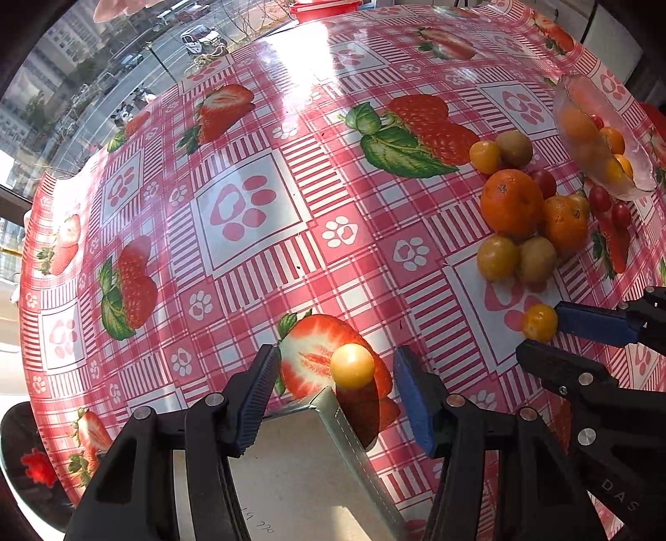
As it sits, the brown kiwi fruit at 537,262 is 1 inch tall.
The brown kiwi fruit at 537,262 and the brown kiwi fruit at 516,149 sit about 3 inches from each other.
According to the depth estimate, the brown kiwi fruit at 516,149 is 5 inches from the camera.
